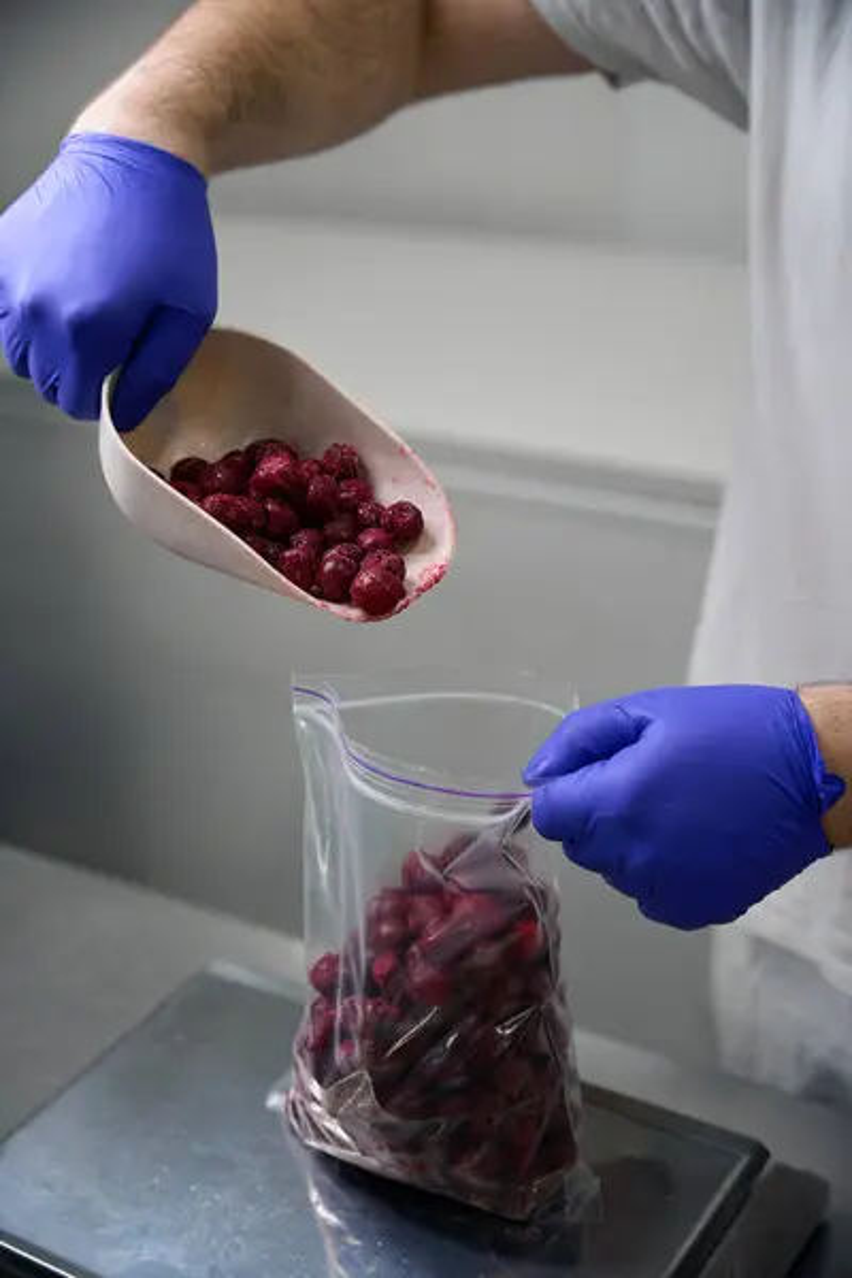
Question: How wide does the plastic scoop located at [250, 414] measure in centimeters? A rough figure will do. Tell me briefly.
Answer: Looks like 11 cm.

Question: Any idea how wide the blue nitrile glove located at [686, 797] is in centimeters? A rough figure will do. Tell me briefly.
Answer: 10 cm

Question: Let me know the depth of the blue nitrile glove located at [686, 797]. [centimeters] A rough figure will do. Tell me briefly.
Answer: Around 109 cm.

